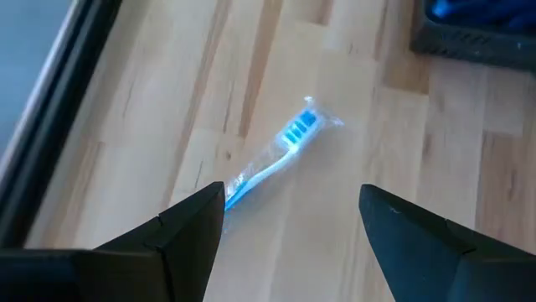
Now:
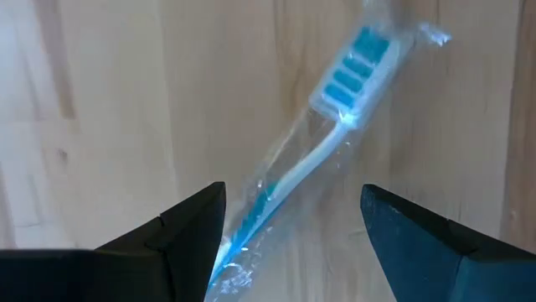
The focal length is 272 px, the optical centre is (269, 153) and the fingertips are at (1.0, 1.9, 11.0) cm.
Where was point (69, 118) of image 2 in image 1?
[241, 137]
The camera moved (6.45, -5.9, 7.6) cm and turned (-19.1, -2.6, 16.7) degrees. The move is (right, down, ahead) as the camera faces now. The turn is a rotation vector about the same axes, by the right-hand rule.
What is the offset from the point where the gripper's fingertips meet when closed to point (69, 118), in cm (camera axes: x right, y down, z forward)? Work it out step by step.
Same point in image 1: (241, 137)
Lens distortion: small
With the camera's turn undone = (241, 137) rotated by (19.1, 2.6, -16.7) degrees = (234, 50)
Disparity in x = 234 - 69 = 165 px
Pixels from centre = 234 - 269 = -35 px
Depth = (focal length * move right - pixels from centre * move ahead) / disparity = (272 * 6.45 - (-35) * 7.6) / 165 = (1754.4 - (-266)) / 165 = 2020.4 / 165 = 12.2 cm
Right of the camera = (x - centre x) * depth / focal length = (69 - 269) * 12.2 / 272 = -9.0 cm
Down from the camera = (y - centre y) * depth / focal length = (118 - 153) * 12.2 / 272 = -1.6 cm
Offset = (right, down, depth) - fingertips = (-9.0, -1.6, 12.2) - (1.0, 1.9, 11.0) = (-10.0, -3.5, 1.2) cm
Between the fingers? no
